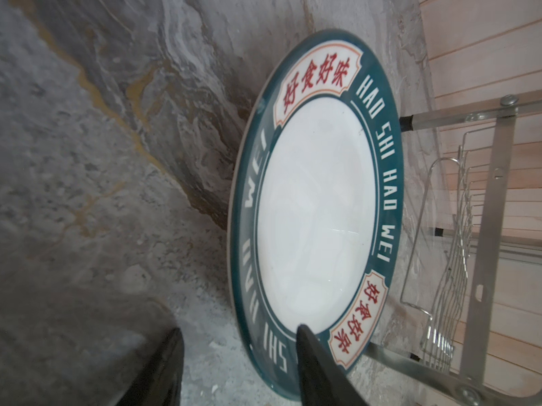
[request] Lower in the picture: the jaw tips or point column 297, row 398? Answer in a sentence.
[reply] Point column 297, row 398 is lower in the picture.
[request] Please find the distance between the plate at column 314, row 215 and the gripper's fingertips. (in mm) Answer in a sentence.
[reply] It measures 82mm.
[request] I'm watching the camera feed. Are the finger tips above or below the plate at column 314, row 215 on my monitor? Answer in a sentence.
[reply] The finger tips appear below the plate at column 314, row 215 in the photo.
